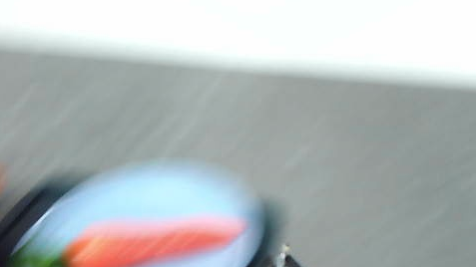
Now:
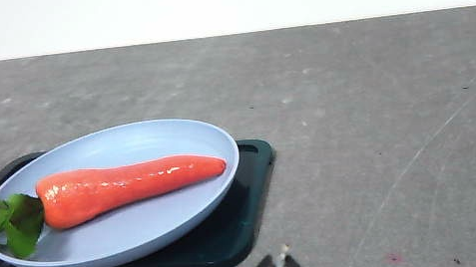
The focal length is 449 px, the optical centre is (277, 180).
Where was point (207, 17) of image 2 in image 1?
[223, 46]
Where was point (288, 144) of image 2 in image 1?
[294, 213]
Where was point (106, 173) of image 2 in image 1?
[131, 234]
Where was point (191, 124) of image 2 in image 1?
[209, 183]
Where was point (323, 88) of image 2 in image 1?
[329, 151]
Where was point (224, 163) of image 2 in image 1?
[238, 229]
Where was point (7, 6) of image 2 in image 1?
[27, 1]
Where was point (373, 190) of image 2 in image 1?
out of view
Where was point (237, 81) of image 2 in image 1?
[248, 126]
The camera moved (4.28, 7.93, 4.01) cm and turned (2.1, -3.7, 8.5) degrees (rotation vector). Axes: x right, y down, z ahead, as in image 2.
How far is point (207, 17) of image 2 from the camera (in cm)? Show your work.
In image 1: (223, 46)
Lens distortion: small
With the camera's turn undone = (223, 46) rotated by (-2.1, 3.7, -8.5) degrees = (235, 72)
Shift in y = 72 - 17 = 55 px
Pixels from centre = 72 - 180 = -108 px
Depth = (focal length · move down - pixels from centre · move ahead) / shift = (449 · 7.93 - (-108) · 4.01) / 55 = (3560.57 - (-433.08)) / 55 = 3993.65 / 55 = 72.6 cm
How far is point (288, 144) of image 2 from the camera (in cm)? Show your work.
In image 1: (294, 213)
Lens distortion: small
With the camera's turn undone = (294, 213) rotated by (-2.1, 3.7, -8.5) degrees = (329, 225)
Shift in y = 225 - 144 = 81 px
Pixels from centre = 225 - 180 = 45 px
Depth = (focal length · move down - pixels from centre · move ahead) / shift = (449 · 7.93 - 45 · 4.01) / 81 = (3560.57 - 180.45) / 81 = 3380.12 / 81 = 41.7 cm
